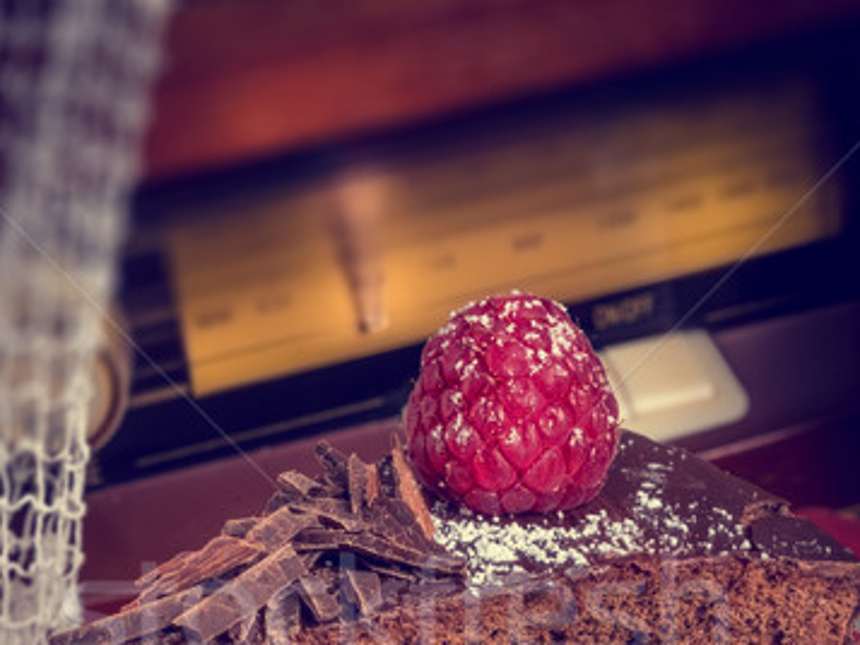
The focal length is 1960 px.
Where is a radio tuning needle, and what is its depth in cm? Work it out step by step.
Location: (360, 249)
Edge pixels: (350, 179), (372, 330)
Size in pixels = sqrt((372 - 350)^2 + (330 - 179)^2) = 153 px
Physical size ≈ 2.5 cm
Distance = focal length * physical size / size in pixels = 1960 * 2.5 / 153 = 32.0 cm
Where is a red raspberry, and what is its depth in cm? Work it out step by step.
Location: (511, 410)
Edge pixels: (485, 299), (535, 511)
Size in pixels = sqrt((535 - 485)^2 + (511 - 299)^2) = 218 px
Physical size ≈ 2.2 cm
Distance = focal length * physical size / size in pixels = 1960 * 2.2 / 218 = 19.8 cm
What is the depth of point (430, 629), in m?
0.20
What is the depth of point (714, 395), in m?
0.29
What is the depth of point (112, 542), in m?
0.27
